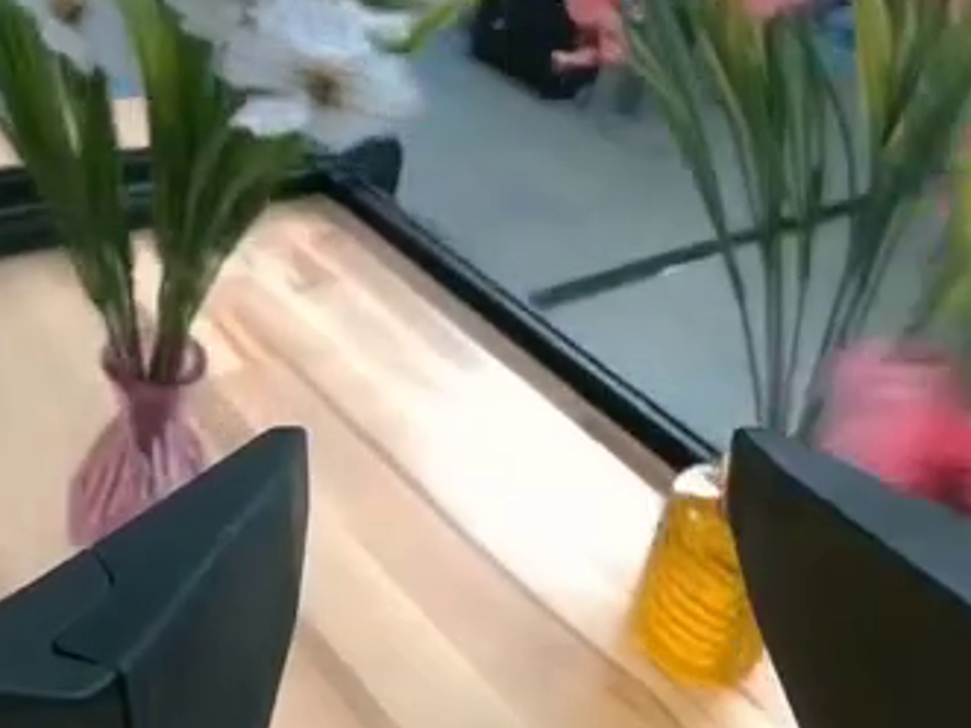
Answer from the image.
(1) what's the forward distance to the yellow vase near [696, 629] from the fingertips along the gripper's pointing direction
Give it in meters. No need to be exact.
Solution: 0.24
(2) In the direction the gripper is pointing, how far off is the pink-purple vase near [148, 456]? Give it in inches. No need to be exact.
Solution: 9
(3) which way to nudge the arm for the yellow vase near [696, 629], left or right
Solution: right
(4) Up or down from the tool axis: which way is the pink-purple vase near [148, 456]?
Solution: down
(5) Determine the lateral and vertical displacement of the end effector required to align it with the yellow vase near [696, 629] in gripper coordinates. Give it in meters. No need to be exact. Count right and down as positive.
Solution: [0.09, 0.21]
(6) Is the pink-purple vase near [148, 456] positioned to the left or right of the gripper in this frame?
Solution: left
